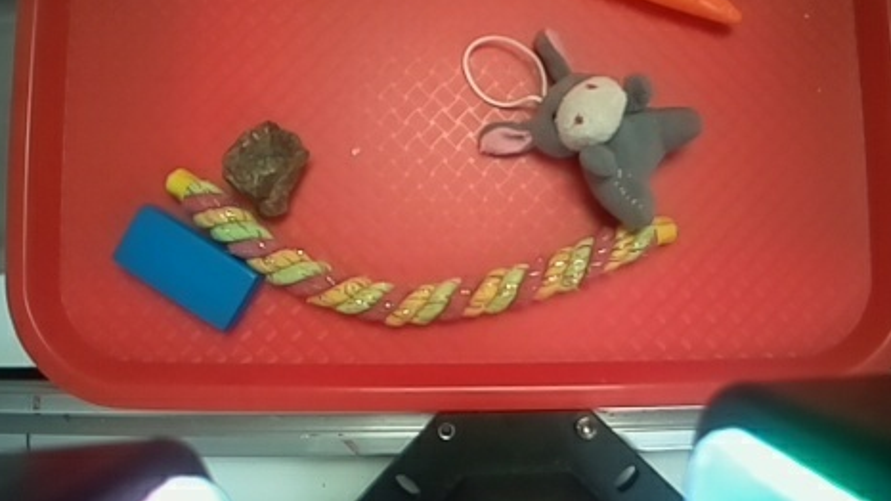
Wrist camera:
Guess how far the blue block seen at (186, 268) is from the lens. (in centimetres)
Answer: around 26.9 cm
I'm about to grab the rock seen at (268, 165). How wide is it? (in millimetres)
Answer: around 33 mm
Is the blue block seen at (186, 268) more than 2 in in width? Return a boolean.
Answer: false
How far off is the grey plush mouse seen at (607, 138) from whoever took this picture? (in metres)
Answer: around 0.254 m
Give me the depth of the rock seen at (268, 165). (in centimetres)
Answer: around 25.9 cm
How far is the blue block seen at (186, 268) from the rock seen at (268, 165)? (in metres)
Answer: around 0.059 m
